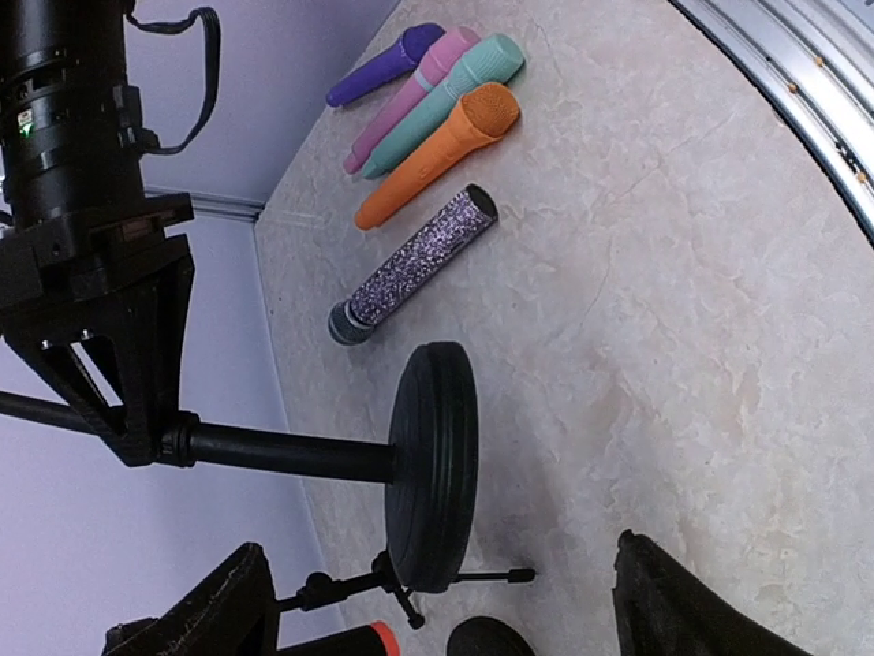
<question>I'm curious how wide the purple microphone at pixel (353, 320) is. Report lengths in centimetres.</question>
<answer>Roughly 4.0 centimetres.</answer>
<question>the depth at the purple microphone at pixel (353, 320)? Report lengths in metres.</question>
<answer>Roughly 0.496 metres.</answer>
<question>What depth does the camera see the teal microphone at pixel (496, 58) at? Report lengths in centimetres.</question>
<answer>Roughly 36.3 centimetres.</answer>
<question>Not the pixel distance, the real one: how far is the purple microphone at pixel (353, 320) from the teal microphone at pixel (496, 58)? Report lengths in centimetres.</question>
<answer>Roughly 29.2 centimetres.</answer>
